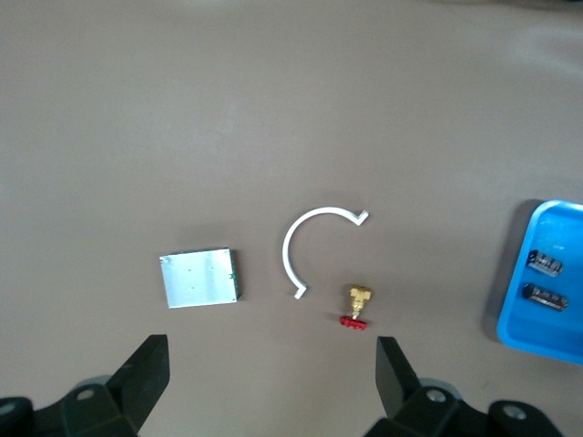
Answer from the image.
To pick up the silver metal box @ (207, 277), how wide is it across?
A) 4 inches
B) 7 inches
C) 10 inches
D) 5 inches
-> D) 5 inches
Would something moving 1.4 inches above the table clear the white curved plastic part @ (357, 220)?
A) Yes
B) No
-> A) Yes
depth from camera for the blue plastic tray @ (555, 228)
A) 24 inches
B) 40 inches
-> A) 24 inches
